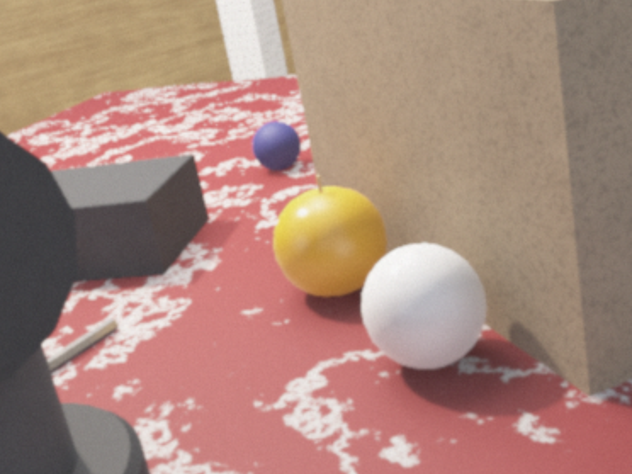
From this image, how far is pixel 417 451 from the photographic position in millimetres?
363

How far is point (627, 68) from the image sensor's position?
1.094 ft

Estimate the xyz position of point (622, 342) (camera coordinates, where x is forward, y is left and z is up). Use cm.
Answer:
(37.4, -13.1, -4.5)

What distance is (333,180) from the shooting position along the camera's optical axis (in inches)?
23.47

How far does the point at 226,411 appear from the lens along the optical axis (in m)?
0.416

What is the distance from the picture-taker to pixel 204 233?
0.644 metres

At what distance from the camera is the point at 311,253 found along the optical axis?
47.6cm

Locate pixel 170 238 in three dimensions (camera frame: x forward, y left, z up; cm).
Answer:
(59.7, 10.0, -0.1)

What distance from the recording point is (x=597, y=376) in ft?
1.226

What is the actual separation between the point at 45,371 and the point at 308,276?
191 millimetres

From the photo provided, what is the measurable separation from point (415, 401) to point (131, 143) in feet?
2.062

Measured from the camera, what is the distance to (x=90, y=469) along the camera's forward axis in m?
0.332

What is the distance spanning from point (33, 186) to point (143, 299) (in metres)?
0.287
